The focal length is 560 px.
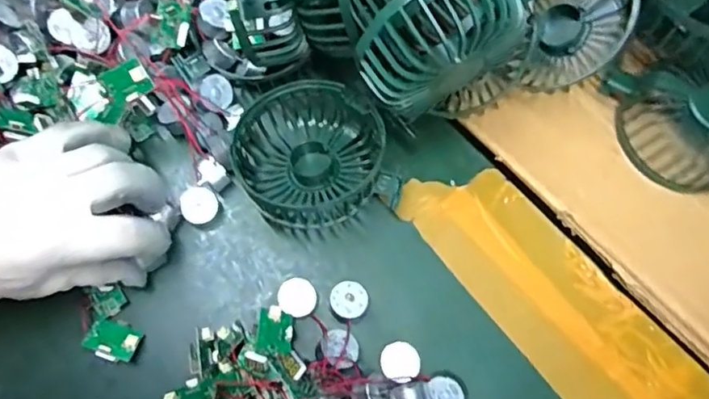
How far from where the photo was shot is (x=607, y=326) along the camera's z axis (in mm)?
357

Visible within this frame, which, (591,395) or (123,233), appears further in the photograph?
(591,395)

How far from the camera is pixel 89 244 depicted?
28.3cm

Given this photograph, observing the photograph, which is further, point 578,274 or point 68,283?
point 578,274

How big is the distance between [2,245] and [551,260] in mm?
320

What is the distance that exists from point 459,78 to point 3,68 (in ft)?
0.94

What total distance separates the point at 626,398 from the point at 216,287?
261mm

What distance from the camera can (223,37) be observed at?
361mm

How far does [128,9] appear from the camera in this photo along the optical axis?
36.0cm

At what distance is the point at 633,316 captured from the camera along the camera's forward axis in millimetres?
357

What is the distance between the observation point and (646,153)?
34.7 centimetres

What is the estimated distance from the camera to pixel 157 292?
34.3 cm

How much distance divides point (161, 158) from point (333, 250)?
136 mm

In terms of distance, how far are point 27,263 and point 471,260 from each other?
260 mm

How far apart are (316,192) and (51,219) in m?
0.15

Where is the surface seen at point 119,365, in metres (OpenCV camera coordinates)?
(-0.145, 0.102, 0.333)

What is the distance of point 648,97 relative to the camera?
1.156 ft

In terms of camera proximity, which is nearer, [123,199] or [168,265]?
[123,199]

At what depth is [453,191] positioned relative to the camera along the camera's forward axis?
0.37m

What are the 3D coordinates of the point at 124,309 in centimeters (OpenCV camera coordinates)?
(-14.3, 6.9, 33.7)

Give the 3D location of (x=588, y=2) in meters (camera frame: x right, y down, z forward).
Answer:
(0.141, -0.119, 0.346)
